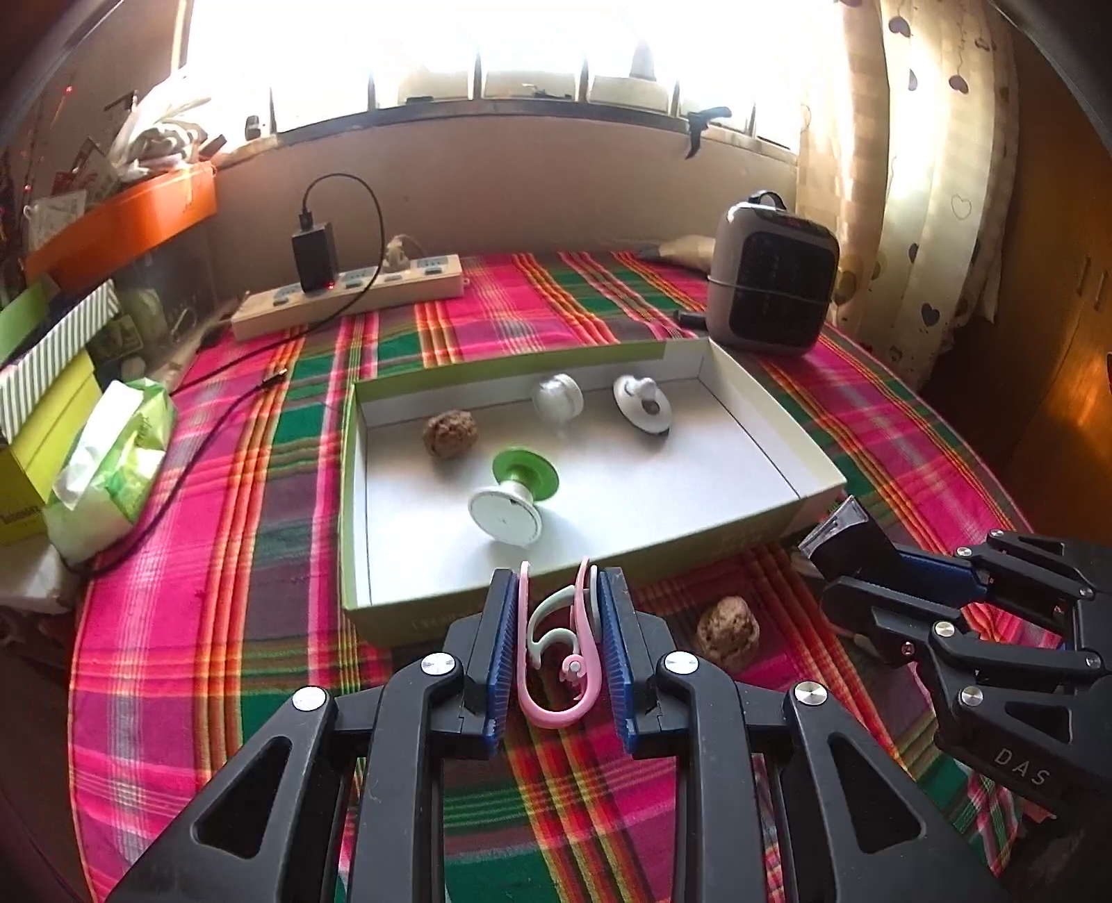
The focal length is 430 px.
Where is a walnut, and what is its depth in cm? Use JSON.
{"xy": [450, 434], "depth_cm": 21.5}
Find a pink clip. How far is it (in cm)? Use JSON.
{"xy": [581, 669], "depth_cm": 10.5}
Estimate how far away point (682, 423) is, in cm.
26.6
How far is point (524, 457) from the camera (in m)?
0.19
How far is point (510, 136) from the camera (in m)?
0.42
